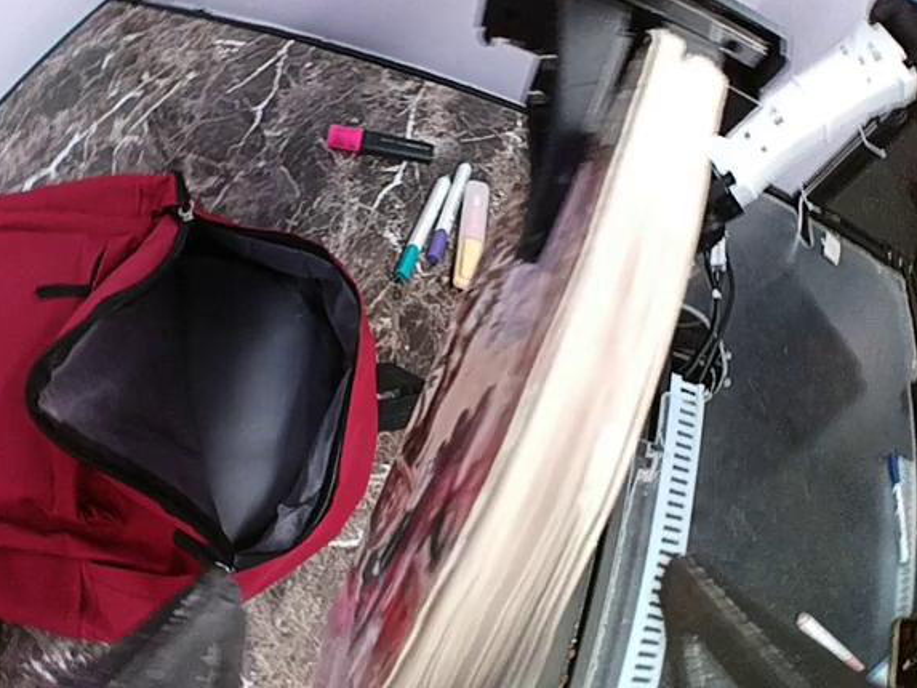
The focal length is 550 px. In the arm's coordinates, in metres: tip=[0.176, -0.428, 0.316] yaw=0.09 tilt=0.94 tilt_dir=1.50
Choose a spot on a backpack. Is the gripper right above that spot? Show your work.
Backpack: at (162, 372)
Spot straight below the gripper: (455, 597)
Offset right in the picture ≈ -0.150 m
Offset up in the picture ≈ 0.133 m
Picture right, in the arm's axes = (cos(yaw), sin(yaw)) = (cos(0.09), sin(0.09)) = (0.996, 0.090)
Picture up, in the arm's axes = (-sin(yaw), cos(yaw)) = (-0.090, 0.996)
Move = offset right × picture right + offset up × picture up = -0.150 × (0.996, 0.090) + 0.133 × (-0.090, 0.996) = (-0.161, 0.119) m
Target = tip + move = (0.176, -0.428) + (-0.161, 0.119) = (0.015, -0.309) m
Distance to move = √((-0.161)² + 0.119²) = 0.200 m
Lined up (within 0.02 m)? 0.200 ≥ 0.02, so no
